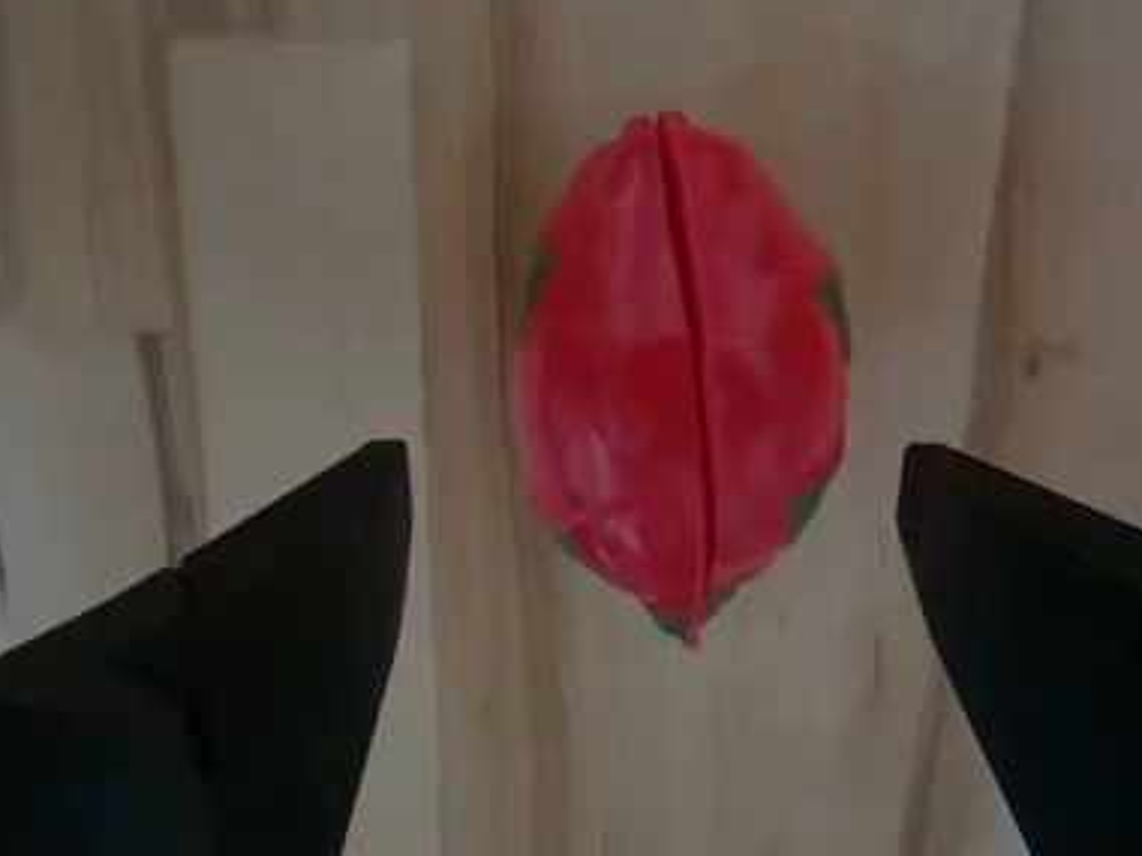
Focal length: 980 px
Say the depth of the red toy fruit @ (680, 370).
Close to 11.5 centimetres.
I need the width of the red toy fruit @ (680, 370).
Looks like 4.7 centimetres.
